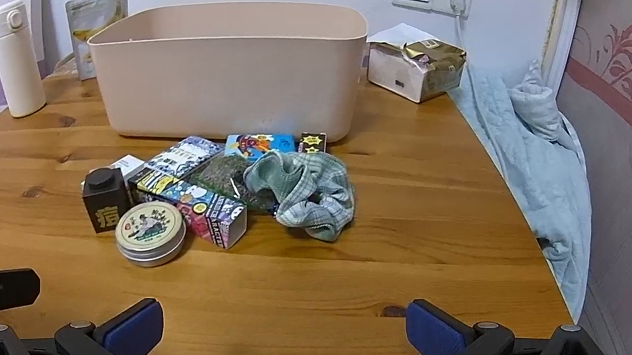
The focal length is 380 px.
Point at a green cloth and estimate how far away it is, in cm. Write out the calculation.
Pixel: (311, 186)
Edge pixels: (249, 167), (354, 208)
Span in pixels = √((354 − 249)² + (208 − 167)²) = 113 px
True span ≈ 9.0 cm
Distance = focal length × true span / span in pixels = 380 × 9.0 / 113 = 30.3 cm
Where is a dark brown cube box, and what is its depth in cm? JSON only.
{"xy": [107, 199], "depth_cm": 27.6}
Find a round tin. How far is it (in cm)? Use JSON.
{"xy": [150, 234], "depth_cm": 26.3}
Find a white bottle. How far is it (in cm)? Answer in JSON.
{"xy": [14, 52], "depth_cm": 40.7}
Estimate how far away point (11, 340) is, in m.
0.070
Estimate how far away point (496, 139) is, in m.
0.528
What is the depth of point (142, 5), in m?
0.706
